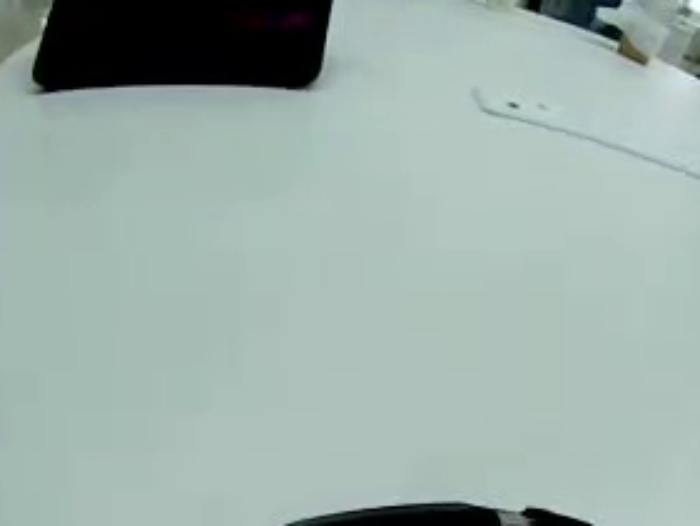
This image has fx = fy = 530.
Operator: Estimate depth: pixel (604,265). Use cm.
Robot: 27.6 centimeters
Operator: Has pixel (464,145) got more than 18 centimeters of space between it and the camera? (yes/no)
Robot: yes
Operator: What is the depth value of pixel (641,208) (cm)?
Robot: 34.5 centimeters
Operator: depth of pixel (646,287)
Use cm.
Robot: 26.8 centimeters
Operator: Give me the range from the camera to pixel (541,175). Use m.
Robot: 0.346 meters
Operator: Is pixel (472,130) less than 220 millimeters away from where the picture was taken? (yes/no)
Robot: no
